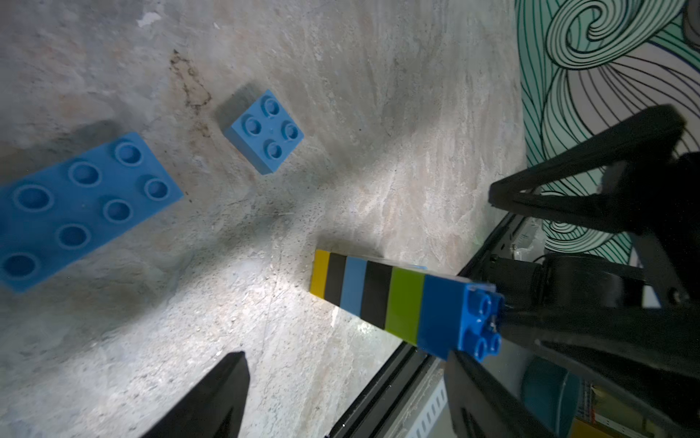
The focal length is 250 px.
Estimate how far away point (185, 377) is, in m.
0.14
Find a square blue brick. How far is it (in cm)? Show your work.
Pixel: (263, 134)
Edges: (245, 156), (288, 114)
Apparent span = sqrt((288 - 245)^2 + (156 - 114)^2) = 60 px
True span: about 3.5 cm
Distance = focal length * true span / apparent span = 250 * 3.5 / 60 = 14.6 cm
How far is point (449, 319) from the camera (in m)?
0.11
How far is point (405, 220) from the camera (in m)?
0.25
